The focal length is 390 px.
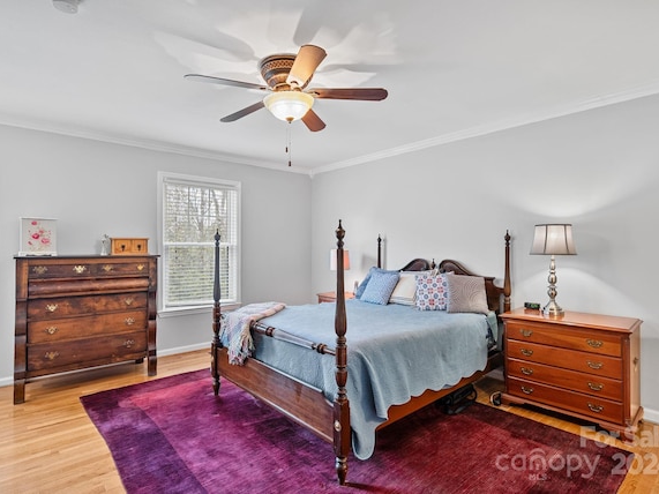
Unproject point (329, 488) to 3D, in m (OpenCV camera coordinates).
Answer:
(0.00, 1.33, 2.16)

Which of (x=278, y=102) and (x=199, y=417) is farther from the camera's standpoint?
(x=199, y=417)

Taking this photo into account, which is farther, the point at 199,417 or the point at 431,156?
the point at 431,156

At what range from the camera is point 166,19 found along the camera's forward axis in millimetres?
2042

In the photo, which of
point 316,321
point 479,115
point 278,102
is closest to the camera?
point 278,102

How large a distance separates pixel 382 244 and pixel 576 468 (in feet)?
10.2

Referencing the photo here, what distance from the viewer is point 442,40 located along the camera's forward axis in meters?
2.28

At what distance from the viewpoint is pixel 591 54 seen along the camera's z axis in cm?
246

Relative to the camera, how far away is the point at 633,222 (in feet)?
9.98

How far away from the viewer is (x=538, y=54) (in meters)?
2.46

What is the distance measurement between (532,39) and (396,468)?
8.71 feet

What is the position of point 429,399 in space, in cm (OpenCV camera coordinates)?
(72, 110, 282)

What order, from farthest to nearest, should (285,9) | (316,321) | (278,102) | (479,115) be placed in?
1. (479,115)
2. (316,321)
3. (278,102)
4. (285,9)

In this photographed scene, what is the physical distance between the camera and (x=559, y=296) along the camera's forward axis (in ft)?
11.3

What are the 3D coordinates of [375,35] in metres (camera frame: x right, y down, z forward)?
(0.26, -1.19, 2.20)

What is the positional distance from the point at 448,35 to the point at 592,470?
2690 mm

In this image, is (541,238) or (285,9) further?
(541,238)

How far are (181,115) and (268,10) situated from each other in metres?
1.89

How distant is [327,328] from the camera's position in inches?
111

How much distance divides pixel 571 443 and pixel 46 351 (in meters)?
4.26

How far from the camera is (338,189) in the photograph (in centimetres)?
565

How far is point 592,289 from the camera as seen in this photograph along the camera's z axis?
3.24 meters

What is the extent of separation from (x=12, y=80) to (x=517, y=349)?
4.33m
